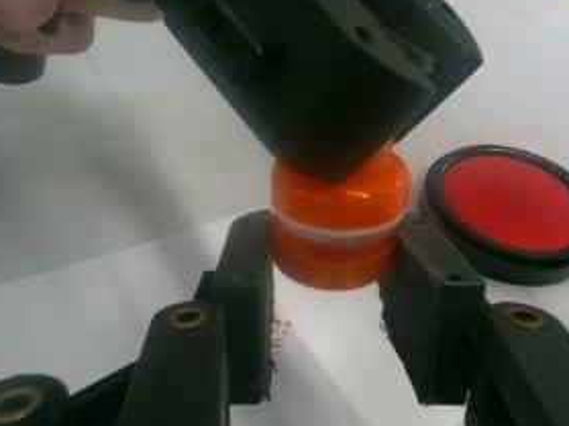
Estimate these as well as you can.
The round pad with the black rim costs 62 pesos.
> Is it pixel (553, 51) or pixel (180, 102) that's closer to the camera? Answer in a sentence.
Comparing how far pixel (553, 51) and pixel (180, 102) are from the camera, the nearer is pixel (180, 102).
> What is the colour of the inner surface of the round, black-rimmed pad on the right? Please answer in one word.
Red
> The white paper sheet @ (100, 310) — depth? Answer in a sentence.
The z-distance from the camera to the white paper sheet @ (100, 310) is 0.15 m.
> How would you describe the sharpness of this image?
Slightly soft and grainy
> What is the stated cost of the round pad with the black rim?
The stated cost of the pad is 62 pesos.
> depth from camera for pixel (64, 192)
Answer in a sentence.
The z-distance from the camera to pixel (64, 192) is 0.19 m.
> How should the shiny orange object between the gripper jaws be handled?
It should be gripped firmly but gently around its sides and kept upright so that it does not slip.
